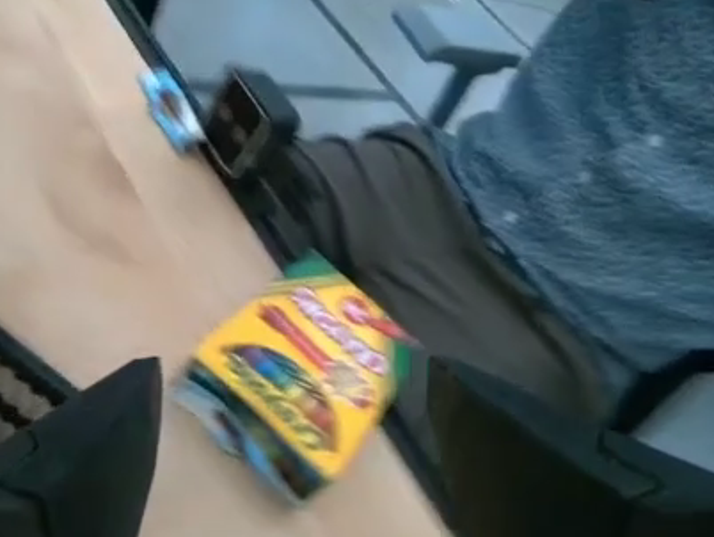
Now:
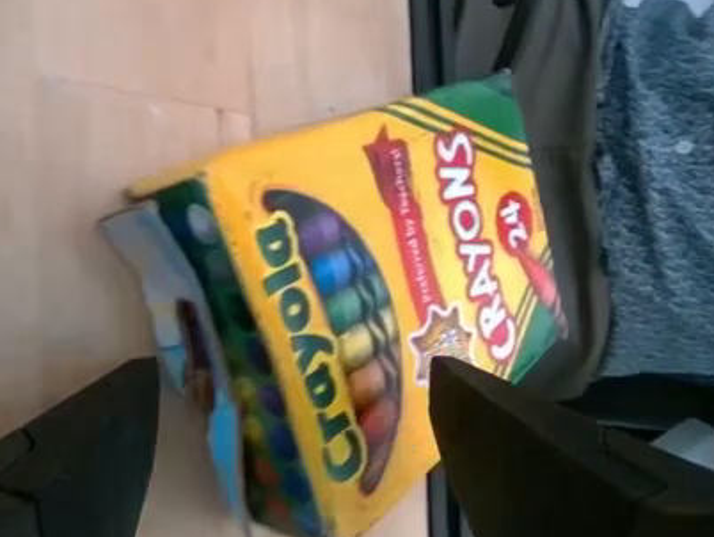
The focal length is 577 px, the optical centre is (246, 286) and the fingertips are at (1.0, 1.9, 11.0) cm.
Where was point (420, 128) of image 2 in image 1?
[280, 295]
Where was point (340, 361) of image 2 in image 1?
[290, 401]
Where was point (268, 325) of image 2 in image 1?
[248, 398]
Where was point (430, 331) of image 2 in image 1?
[331, 374]
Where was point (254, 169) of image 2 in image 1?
[215, 344]
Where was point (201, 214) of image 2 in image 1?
[202, 370]
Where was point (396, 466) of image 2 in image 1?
[344, 436]
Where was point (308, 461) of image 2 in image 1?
[294, 446]
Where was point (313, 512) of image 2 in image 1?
[309, 469]
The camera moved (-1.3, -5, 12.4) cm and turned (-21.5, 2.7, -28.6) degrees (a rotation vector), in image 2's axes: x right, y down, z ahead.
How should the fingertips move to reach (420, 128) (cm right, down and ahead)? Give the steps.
Match in image 1: (280, 295)
Lens distortion: small
Without the rotation = (280, 295) rotated by (21.5, -2.7, 28.6) degrees = (302, 89)
Parallax in x = 302 − 420 = -118 px
Pixels from centre = 302 − 246 = 56 px
Depth = (focal length × move right − pixels from centre × move ahead) ÷ parallax = (577 × (-1.3) − 56 × 12.4) ÷ (-118) = (-750.1 − 694.4) ÷ (-118) = -1444.5 ÷ (-118) = 12.2 cm
Right of the camera = (x − centre x) × depth ÷ focal length = (420 − 246) × 12.2 ÷ 577 = 3.7 cm
Down from the camera = (y − centre y) × depth ÷ focal length = (128 − 286) × 12.2 ÷ 577 = -3.3 cm
From the fingertips = (right, down, depth) − fingertips = (3.7, -3.3, 12.2) − (1.0, 1.9, 11.0) = (2.7, -5.2, 1.2) cm
Between the fingers? no
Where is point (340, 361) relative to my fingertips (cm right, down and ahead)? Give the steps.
Match in image 1: (290, 401)
Lens distortion: small
Without the rotation = (290, 401) rotated by (21.5, -2.7, 28.6) degrees = (257, 191)
Parallax in y = 191 − 361 = -170 px
Pixels from centre = 191 − 286 = -95 px
Depth = (focal length × move down − pixels from centre × move ahead) ÷ parallax = (577 × (-5) − (-95) × 12.4) ÷ (-170) = (-2885 − (-1178)) ÷ (-170) = -1707 ÷ (-170) = 10.0 cm
Right of the camera = (x − centre x) × depth ÷ focal length = (340 − 246) × 10.0 ÷ 577 = 1.6 cm
Down from the camera = (y − centre y) × depth ÷ focal length = (361 − 286) × 10.0 ÷ 577 = 1.3 cm
From the fingertips = (right, down, depth) − fingertips = (1.6, 1.3, 10.0) − (1.0, 1.9, 11.0) = (0.6, -0.6, -1.0) cm
Between the fingers? yes
